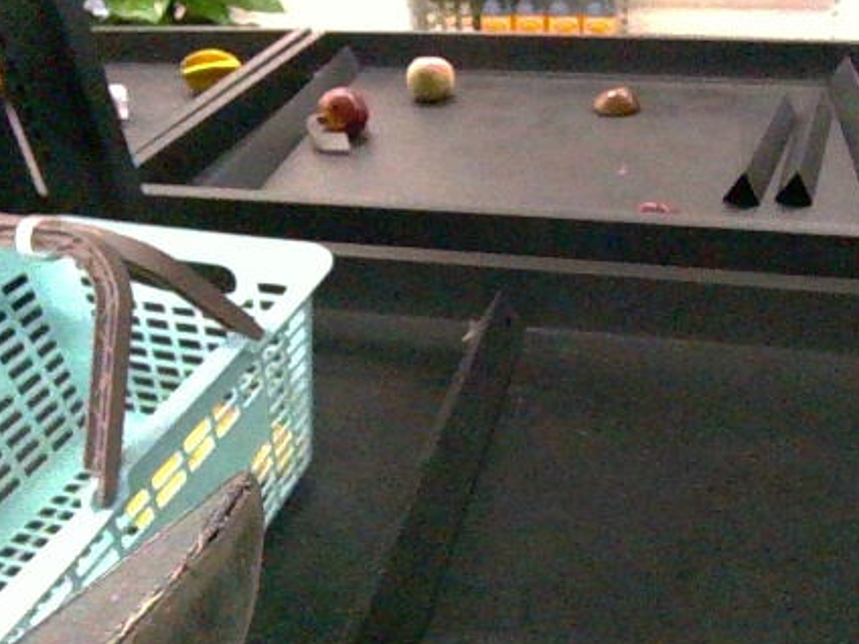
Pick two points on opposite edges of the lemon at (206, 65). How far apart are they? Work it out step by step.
Real span ≈ 9.8 cm
Endpoints: (185, 80), (227, 52)
Apparent span = √((227 − 185)² + (80 − 52)²) = 50 px
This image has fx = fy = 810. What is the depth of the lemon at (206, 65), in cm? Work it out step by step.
Distance from the camera = focal length × real span ÷ apparent span = 810 × 9.8 ÷ 50 = 158.8 cm
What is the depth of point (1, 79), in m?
0.84
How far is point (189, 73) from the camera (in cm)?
150.6
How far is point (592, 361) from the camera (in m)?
0.79
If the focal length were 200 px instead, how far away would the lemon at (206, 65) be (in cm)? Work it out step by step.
Distance from the camera = focal length × real span ÷ apparent span = 200 × 9.8 ÷ 50 = 39.2 cm
